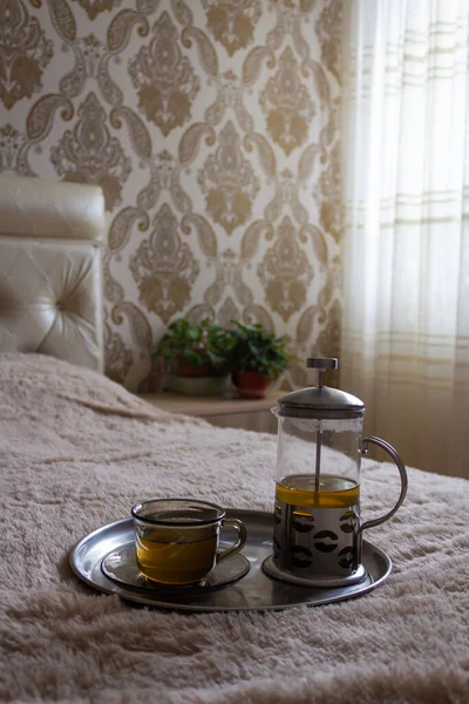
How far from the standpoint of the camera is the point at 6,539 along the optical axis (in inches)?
36.3

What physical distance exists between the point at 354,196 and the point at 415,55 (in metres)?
0.66

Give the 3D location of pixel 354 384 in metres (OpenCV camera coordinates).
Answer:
(0.55, 0.15, 3.14)

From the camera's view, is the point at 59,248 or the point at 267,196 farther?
the point at 267,196

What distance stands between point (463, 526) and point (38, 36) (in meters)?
2.41

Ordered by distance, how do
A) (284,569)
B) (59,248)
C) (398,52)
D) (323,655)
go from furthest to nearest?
(398,52)
(59,248)
(284,569)
(323,655)

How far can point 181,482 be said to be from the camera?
1260 millimetres

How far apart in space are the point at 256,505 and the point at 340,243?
97.7 inches

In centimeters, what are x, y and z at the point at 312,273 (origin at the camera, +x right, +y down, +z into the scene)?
(38, -38, 334)

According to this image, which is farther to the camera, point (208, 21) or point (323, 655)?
point (208, 21)

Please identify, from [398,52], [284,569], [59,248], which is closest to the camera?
[284,569]

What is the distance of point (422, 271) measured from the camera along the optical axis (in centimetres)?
280

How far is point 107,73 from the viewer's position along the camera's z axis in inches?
108

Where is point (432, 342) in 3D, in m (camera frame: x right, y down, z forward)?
(0.79, -0.04, 2.76)

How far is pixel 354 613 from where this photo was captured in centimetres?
69

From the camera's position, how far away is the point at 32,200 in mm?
2410

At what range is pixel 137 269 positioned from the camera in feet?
9.43

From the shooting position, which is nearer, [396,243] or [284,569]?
[284,569]

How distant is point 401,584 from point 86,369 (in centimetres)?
169

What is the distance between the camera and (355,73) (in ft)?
10.5

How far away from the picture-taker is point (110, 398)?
2.01 m

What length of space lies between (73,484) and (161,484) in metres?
0.16

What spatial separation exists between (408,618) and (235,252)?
8.35 ft
